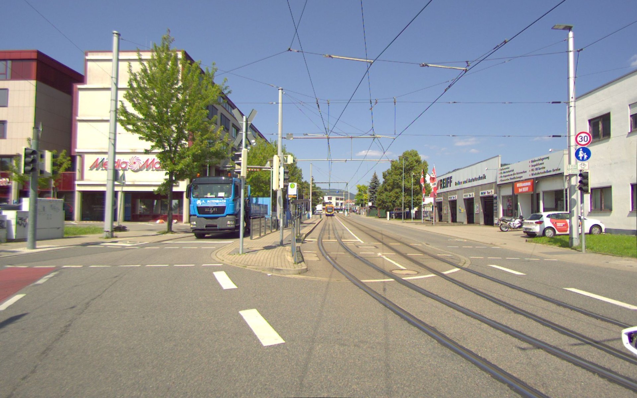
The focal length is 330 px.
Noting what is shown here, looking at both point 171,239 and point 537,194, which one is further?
point 537,194

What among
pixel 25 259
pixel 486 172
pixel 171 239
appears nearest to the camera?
pixel 25 259

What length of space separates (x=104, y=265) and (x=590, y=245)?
57.1 feet

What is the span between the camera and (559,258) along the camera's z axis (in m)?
11.2

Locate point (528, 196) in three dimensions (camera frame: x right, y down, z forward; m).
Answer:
(18.21, -0.38, 28.68)

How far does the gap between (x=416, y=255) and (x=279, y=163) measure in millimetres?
6514

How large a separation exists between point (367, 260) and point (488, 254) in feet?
16.6

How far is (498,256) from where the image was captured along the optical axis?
11378 mm

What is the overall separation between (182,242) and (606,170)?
2365cm

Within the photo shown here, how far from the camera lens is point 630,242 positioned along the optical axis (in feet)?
43.0

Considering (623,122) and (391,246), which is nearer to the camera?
(391,246)

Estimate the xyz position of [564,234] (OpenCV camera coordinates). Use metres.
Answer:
(12.39, 1.61, 16.60)

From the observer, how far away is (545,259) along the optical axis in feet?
35.9

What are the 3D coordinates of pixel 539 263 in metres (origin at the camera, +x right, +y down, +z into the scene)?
(6.81, 1.84, 10.16)

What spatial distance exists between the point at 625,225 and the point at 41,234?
94.2ft

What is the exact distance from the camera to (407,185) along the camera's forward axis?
57605mm

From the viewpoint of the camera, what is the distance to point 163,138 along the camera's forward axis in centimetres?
1892

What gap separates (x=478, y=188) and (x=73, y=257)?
36221 mm

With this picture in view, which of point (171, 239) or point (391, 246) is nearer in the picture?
point (391, 246)

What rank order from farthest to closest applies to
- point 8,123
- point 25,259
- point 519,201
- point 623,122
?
1. point 8,123
2. point 519,201
3. point 623,122
4. point 25,259

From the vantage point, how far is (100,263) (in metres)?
8.34

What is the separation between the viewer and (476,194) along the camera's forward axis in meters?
36.4

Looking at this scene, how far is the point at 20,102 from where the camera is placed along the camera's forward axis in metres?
36.9
